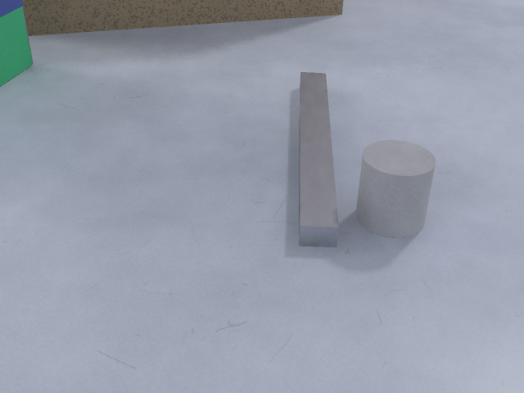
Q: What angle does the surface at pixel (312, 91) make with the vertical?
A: 90 degrees
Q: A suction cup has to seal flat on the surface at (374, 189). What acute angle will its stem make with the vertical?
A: 90 degrees
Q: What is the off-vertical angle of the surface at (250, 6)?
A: 0 degrees
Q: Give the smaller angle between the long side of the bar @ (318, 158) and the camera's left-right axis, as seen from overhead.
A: 87 degrees
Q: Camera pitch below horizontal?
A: 32 degrees
